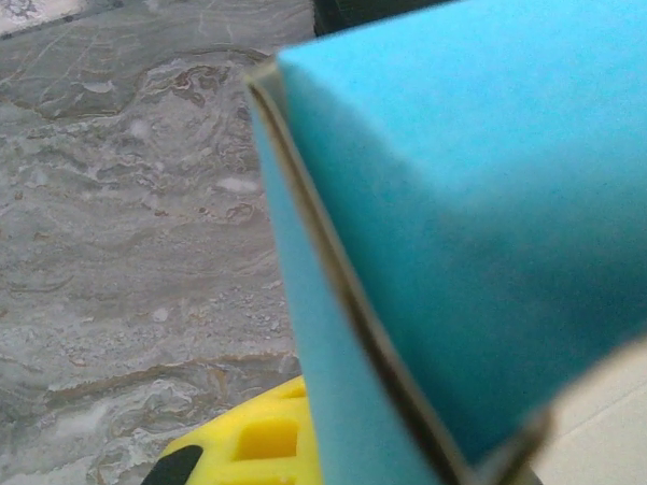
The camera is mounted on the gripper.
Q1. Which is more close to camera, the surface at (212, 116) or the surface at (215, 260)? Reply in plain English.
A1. Closer: the surface at (215, 260)

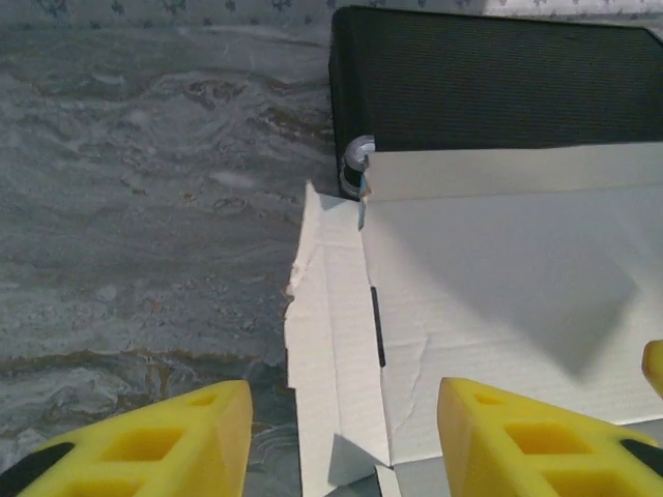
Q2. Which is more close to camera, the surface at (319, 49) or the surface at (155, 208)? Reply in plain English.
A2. Closer: the surface at (155, 208)

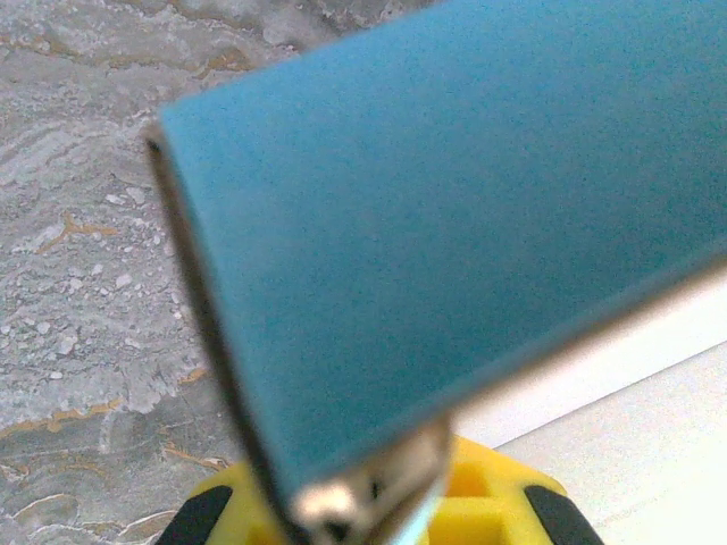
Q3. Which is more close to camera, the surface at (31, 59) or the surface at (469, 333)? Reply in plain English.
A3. Closer: the surface at (469, 333)

